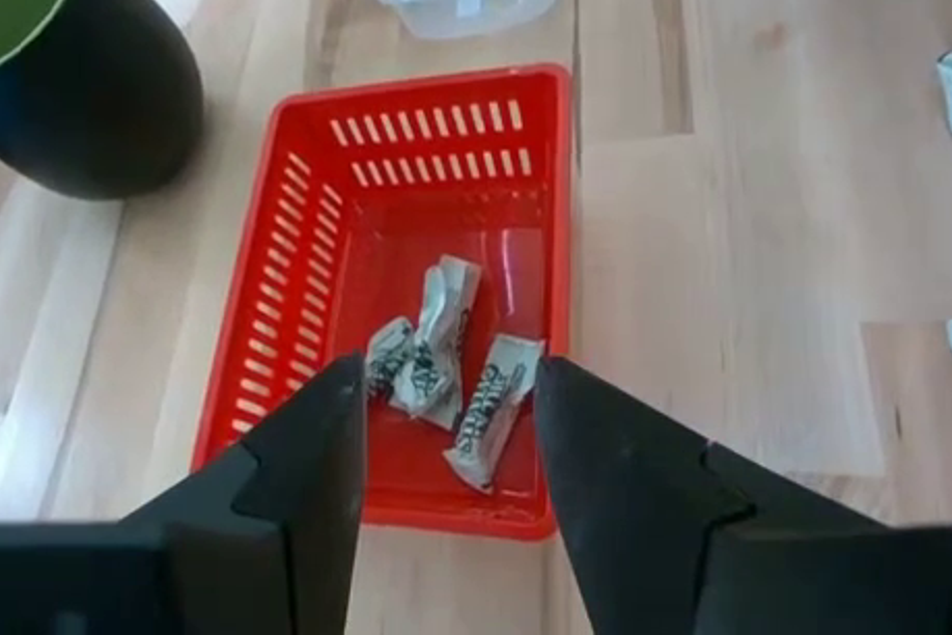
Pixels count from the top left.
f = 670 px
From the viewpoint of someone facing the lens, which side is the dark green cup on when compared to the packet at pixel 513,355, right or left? Right.
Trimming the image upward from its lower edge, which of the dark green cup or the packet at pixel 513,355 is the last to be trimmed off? The dark green cup.
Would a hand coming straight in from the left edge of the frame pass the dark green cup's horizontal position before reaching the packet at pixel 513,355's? Yes.
